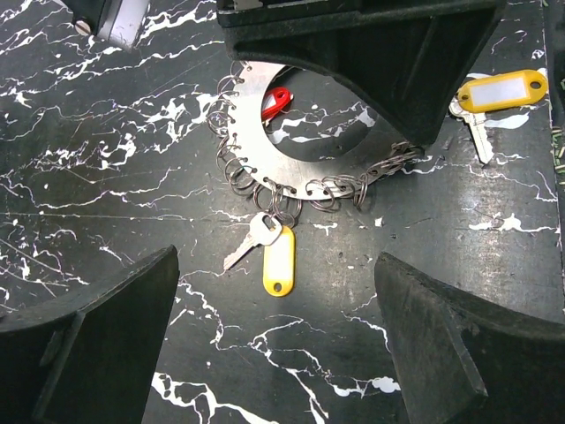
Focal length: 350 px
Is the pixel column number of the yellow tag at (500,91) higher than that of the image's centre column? Yes.
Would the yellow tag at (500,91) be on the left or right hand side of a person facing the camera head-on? Left.
